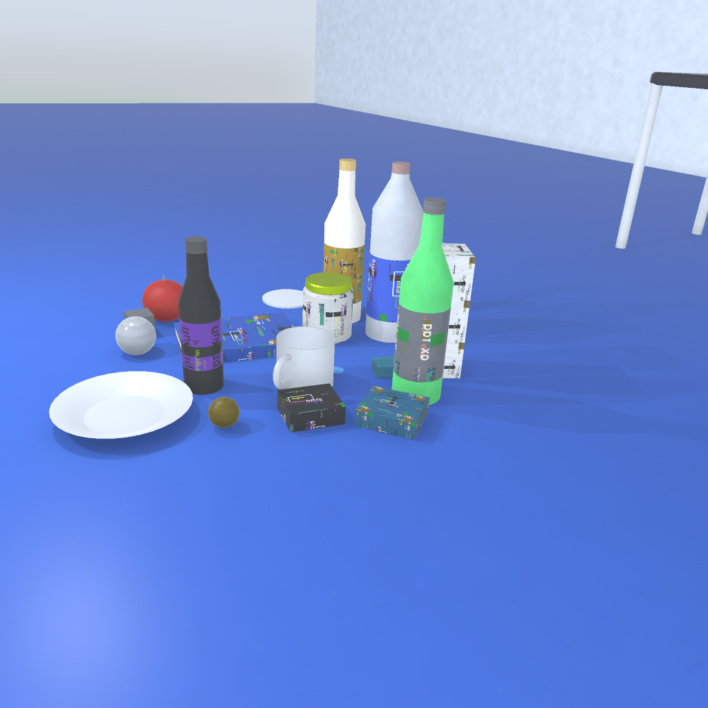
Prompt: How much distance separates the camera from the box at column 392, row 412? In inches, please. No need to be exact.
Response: Around 36 inches.

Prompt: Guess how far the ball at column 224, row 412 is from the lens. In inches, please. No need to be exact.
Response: Around 35 inches.

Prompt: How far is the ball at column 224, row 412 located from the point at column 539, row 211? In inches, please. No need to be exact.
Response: Around 66 inches.

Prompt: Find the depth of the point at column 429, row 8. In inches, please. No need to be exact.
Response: Around 173 inches.

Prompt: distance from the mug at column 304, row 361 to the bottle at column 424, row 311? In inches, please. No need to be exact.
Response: Around 8 inches.

